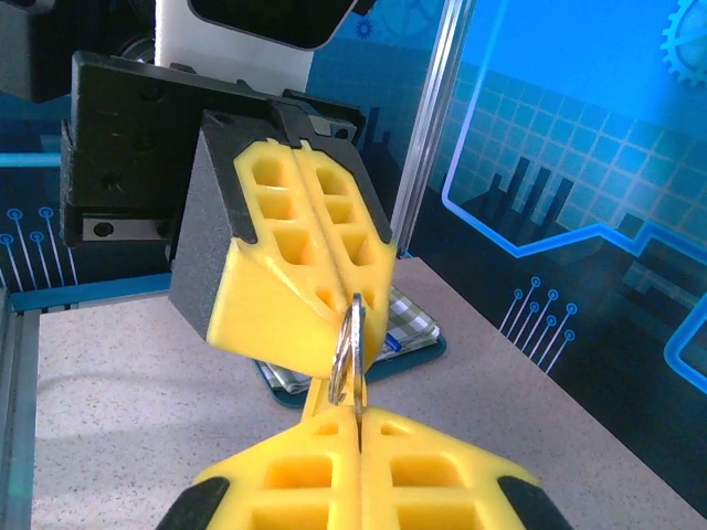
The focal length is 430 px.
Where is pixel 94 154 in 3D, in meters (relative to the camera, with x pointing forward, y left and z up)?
(0.120, 0.073, 0.032)

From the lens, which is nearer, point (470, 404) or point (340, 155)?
point (340, 155)

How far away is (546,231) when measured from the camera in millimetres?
693

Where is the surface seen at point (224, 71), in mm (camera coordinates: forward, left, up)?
(144, 44, 66)

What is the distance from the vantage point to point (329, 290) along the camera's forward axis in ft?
0.349

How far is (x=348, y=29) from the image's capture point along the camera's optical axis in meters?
0.700

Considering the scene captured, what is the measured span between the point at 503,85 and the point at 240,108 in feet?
2.328

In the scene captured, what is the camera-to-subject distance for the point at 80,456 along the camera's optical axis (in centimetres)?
46.7

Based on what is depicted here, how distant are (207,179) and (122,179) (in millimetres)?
38

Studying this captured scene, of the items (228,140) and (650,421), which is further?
(650,421)

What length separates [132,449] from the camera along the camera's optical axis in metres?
0.484

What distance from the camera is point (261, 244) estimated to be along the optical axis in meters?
0.102

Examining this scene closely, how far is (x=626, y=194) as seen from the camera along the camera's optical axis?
0.581 meters

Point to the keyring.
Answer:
(346, 342)

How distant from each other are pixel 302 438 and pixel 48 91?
18.9 centimetres

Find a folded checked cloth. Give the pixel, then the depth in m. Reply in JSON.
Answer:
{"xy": [411, 330], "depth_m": 0.735}

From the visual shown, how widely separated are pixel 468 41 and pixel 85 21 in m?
0.740

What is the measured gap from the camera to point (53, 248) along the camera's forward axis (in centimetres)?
66.3
